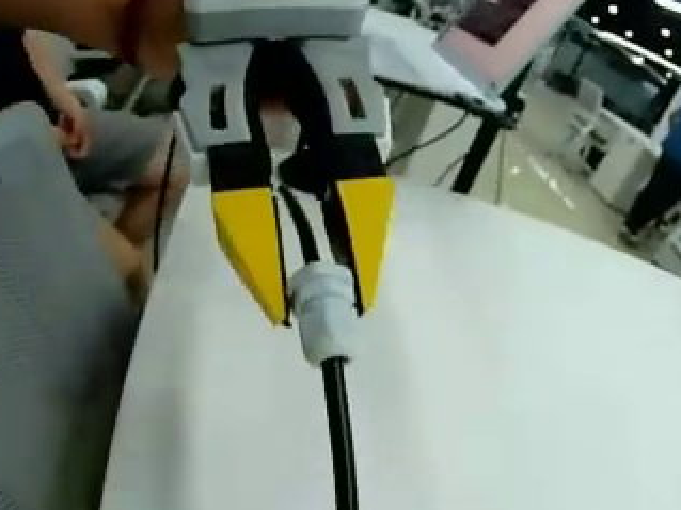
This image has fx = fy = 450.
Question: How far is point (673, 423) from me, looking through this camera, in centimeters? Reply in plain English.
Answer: The distance from the camera to point (673, 423) is 40.0 centimeters.

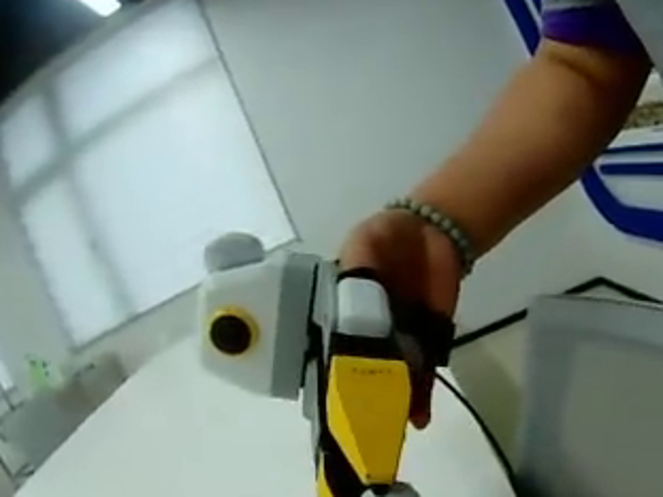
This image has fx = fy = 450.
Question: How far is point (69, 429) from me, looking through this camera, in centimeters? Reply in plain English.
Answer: The distance from the camera to point (69, 429) is 151.4 centimeters.

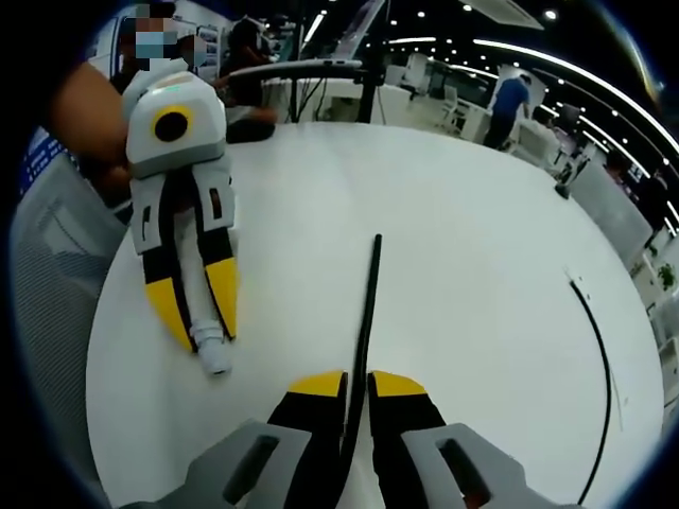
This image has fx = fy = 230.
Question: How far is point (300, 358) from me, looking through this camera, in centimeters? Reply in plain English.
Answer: The distance from the camera to point (300, 358) is 12.6 centimeters.

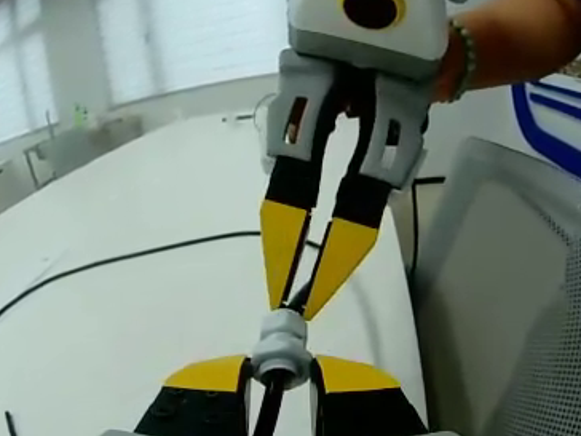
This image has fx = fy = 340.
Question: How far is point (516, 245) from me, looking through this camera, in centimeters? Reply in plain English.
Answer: The distance from the camera to point (516, 245) is 24.7 centimeters.

